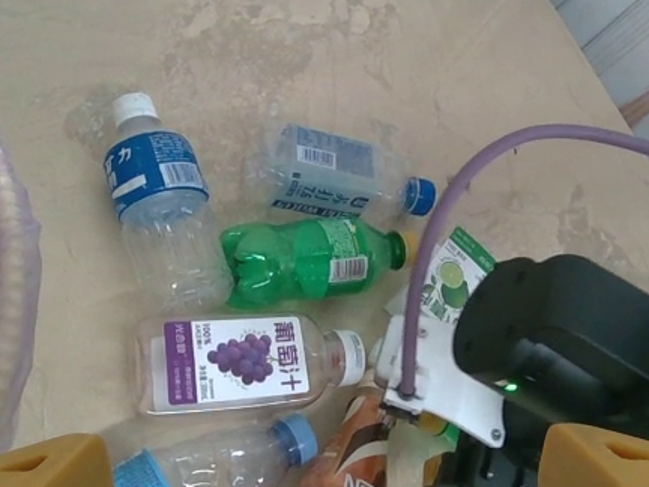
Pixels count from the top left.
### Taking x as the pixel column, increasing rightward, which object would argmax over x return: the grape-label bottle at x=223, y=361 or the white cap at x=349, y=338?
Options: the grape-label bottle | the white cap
the white cap

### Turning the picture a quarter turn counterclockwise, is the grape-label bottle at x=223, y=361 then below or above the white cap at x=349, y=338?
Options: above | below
below

